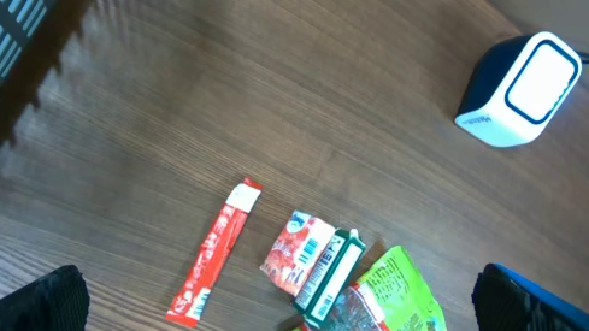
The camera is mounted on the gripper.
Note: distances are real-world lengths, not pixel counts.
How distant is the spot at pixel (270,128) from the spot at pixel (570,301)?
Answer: approx. 20.7 inches
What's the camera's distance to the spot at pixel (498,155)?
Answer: approx. 20.9 inches
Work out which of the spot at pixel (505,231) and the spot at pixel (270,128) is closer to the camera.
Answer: the spot at pixel (270,128)
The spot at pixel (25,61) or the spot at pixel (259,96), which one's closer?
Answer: the spot at pixel (25,61)
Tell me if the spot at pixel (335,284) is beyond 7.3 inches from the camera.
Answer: yes
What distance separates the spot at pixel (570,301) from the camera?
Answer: approx. 23.3 inches
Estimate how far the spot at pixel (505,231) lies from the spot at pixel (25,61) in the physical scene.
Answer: approx. 23.1 inches
